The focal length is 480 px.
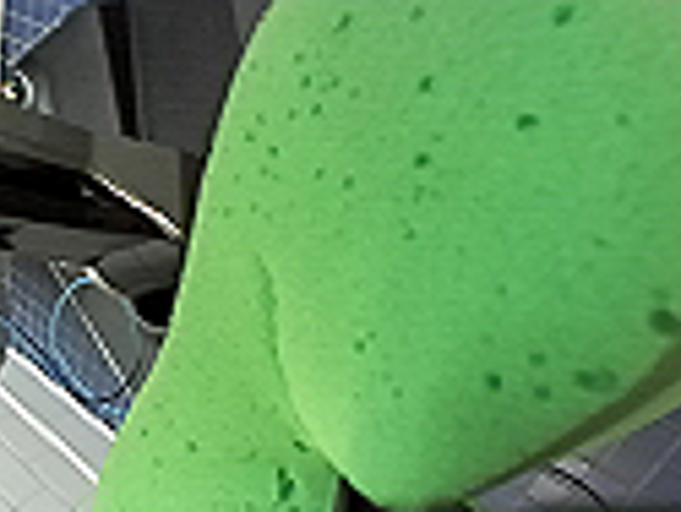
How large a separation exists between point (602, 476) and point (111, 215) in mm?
772

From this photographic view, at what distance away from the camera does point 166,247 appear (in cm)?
42.8

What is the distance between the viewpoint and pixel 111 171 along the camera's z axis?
0.350 m

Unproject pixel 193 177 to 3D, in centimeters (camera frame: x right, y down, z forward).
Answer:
(-12.6, -6.8, 39.6)

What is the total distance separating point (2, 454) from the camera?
105.5 centimetres

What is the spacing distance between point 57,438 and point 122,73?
0.974 m

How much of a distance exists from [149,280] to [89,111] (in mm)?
263

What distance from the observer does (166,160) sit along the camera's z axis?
381 mm

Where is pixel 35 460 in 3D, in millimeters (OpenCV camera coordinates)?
(-732, 492, 1065)

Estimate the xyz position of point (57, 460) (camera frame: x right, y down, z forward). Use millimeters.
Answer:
(-684, 495, 1078)

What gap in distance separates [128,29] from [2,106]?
0.351m

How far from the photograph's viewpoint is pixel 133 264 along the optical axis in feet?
1.489

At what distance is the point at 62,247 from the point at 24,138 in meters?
0.136

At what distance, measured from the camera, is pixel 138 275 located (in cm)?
46.2

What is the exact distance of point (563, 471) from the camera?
2.468 feet

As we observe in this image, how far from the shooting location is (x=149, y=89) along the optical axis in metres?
0.576

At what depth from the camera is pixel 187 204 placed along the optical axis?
1.286 feet
